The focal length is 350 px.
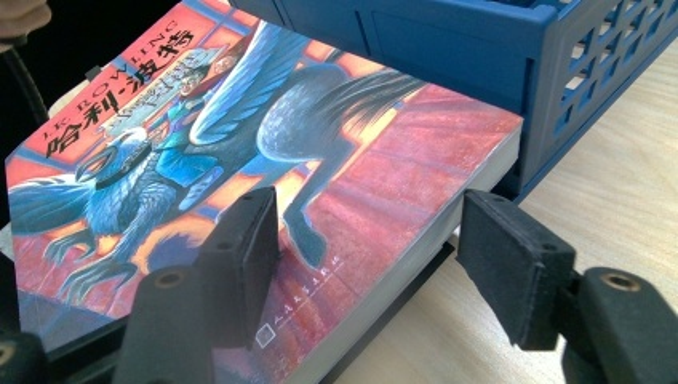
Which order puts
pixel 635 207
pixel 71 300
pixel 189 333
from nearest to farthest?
1. pixel 189 333
2. pixel 71 300
3. pixel 635 207

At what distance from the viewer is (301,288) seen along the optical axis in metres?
0.098

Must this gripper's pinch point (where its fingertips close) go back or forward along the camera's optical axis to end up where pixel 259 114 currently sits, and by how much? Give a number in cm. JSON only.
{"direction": "forward", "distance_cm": 3.8}

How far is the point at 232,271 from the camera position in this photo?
0.218 ft

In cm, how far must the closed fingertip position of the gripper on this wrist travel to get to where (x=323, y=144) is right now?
3.1

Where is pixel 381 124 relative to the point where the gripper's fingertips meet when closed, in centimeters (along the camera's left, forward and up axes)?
(-0.6, 1.0, 3.0)

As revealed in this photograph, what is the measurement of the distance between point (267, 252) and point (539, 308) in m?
0.059

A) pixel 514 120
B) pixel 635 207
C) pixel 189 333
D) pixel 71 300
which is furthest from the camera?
pixel 635 207

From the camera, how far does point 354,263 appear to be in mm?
97

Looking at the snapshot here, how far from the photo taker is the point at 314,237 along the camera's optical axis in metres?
0.102

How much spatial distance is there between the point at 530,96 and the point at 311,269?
0.303ft

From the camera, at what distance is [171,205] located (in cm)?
13.9

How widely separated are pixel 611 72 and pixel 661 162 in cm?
4.7

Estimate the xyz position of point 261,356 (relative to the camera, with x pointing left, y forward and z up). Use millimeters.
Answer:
(20, 91, -43)

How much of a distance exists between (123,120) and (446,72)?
17.1 centimetres

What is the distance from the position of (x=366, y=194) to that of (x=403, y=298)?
0.240 ft

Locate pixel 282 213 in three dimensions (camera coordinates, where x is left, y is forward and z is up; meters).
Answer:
(0.019, 0.117, -0.007)

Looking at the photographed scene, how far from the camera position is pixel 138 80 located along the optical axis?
0.211 m

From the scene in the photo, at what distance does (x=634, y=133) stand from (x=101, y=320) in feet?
0.768

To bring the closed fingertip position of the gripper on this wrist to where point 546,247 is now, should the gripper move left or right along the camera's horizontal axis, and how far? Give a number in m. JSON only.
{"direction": "right", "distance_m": 0.031}

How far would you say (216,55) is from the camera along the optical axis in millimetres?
192

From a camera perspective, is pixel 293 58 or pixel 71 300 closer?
pixel 71 300

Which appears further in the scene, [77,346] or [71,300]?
[71,300]

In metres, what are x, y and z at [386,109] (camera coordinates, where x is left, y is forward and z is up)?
(-0.017, 0.125, 0.029)

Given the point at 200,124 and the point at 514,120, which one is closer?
the point at 514,120

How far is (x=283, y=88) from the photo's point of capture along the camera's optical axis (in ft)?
0.505

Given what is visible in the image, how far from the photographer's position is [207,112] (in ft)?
0.545
